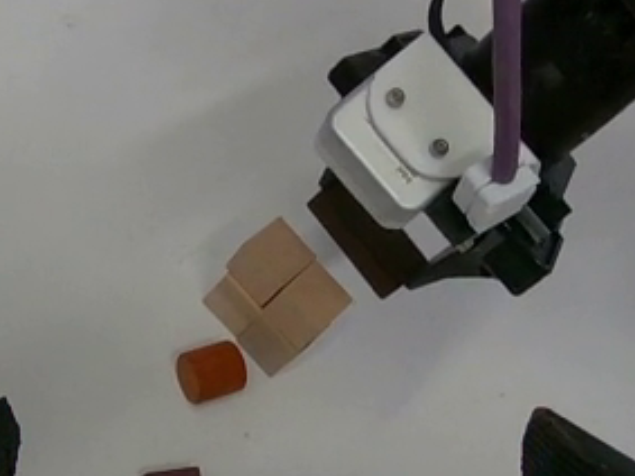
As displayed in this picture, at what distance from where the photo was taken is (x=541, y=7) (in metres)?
0.323

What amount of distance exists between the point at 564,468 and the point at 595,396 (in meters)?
0.520

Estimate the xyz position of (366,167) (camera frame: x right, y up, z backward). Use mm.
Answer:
(15, 21, -268)

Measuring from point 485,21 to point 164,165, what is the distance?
0.328 meters

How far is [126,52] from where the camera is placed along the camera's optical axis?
0.574 m

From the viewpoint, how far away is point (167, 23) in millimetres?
598

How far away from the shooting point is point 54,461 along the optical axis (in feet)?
1.436

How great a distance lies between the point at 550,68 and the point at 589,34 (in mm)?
17

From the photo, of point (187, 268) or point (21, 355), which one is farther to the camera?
point (187, 268)

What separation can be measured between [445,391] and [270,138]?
0.663 ft

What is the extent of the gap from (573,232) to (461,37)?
0.331 meters

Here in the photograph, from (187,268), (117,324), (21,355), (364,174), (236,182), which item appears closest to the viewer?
(364,174)

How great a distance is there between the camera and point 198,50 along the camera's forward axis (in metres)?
0.599

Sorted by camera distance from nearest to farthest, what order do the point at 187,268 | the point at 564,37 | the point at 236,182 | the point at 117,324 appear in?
1. the point at 564,37
2. the point at 117,324
3. the point at 187,268
4. the point at 236,182

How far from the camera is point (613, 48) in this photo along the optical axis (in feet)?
1.037

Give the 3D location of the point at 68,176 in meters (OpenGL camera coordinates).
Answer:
(-0.146, 0.036, -0.516)

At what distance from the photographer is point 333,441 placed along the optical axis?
510 millimetres

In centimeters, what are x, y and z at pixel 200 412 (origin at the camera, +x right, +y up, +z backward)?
(-6.5, -9.7, -48.4)

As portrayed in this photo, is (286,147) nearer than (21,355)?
No

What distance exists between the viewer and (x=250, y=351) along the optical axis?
20.02 inches

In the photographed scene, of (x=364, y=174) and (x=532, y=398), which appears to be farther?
(x=532, y=398)

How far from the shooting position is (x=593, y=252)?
26.53 inches

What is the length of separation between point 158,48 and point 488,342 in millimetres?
293
